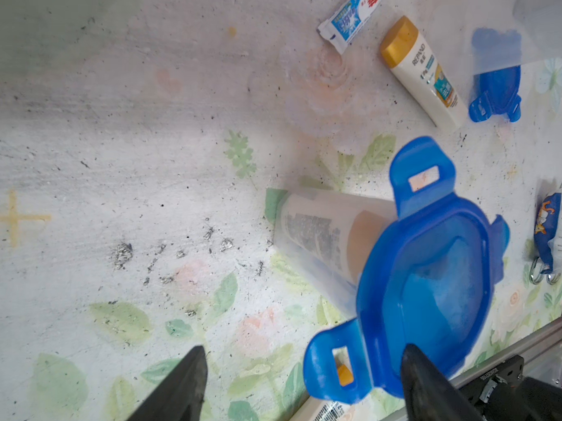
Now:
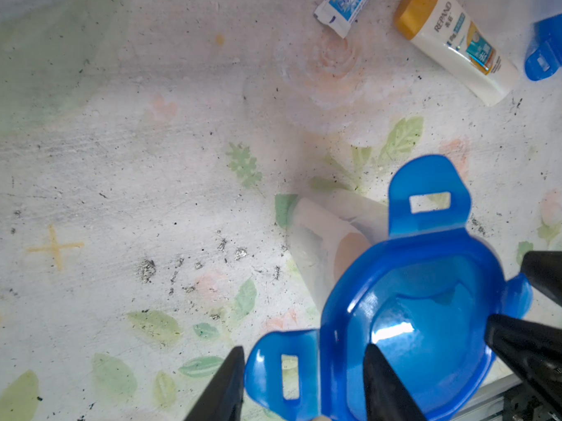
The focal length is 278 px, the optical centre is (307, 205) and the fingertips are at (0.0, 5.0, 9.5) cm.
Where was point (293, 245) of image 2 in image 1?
[279, 241]
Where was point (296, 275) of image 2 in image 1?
[277, 272]
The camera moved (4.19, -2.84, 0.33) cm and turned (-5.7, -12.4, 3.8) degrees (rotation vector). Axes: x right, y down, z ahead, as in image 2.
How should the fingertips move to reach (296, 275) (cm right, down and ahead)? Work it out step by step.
Same point in image 1: (277, 272)
Lens distortion: small
Without the rotation = (277, 272) rotated by (5.7, 12.4, -3.8) degrees = (341, 243)
Disparity in x = 341 - 296 = 45 px
Pixels from centre = 341 - 307 = 34 px
Depth = (focal length · move right - pixels from centre · move ahead) / disparity = (278 · 4.19 - 34 · 0.33) / 45 = (1164.82 - 11.22) / 45 = 1153.6 / 45 = 25.6 cm
Right of the camera ≈ -1.1 cm
Down from the camera ≈ 6.0 cm
From the fingertips = (right, down, depth) - fingertips = (-1.1, 6.0, 25.6) - (0.0, 5.0, 9.5) = (-1.1, 1.0, 16.1) cm
Would closing now pinch that exact spot? no
